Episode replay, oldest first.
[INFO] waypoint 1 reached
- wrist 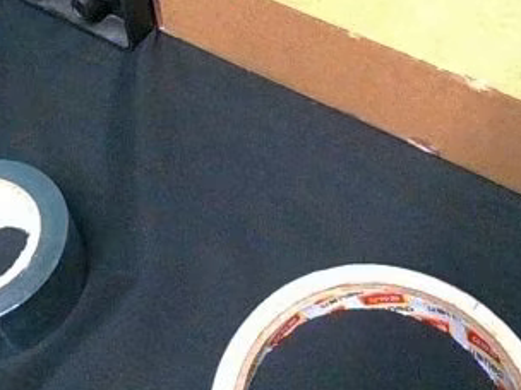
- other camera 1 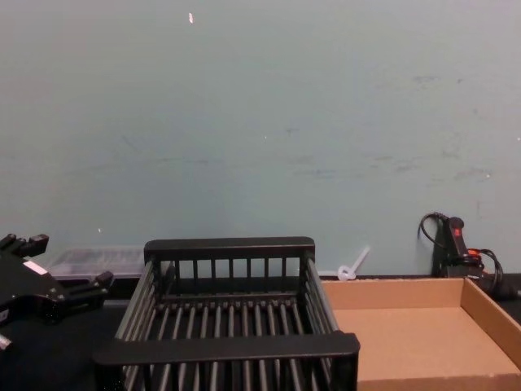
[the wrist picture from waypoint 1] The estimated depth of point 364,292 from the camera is 19.9 cm.
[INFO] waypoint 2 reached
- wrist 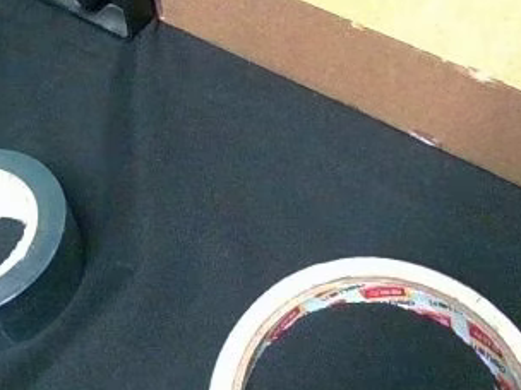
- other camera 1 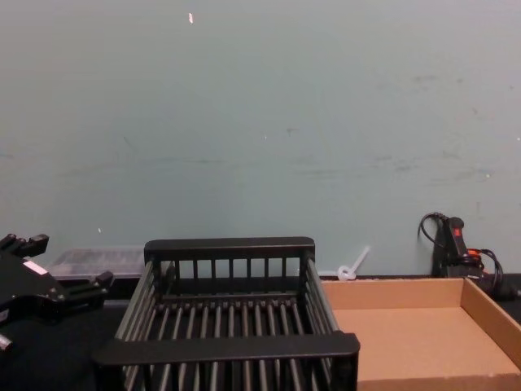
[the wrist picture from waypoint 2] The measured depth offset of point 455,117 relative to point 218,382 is 4.0 cm.
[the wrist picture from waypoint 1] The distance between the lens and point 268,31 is 24.1 cm.
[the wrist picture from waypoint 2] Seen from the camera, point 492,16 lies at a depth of 27.2 cm.
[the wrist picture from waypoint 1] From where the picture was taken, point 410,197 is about 22.5 cm away.
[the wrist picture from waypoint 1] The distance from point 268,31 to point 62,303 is 11.7 cm.
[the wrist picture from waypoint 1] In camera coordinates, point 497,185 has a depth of 22.7 cm.
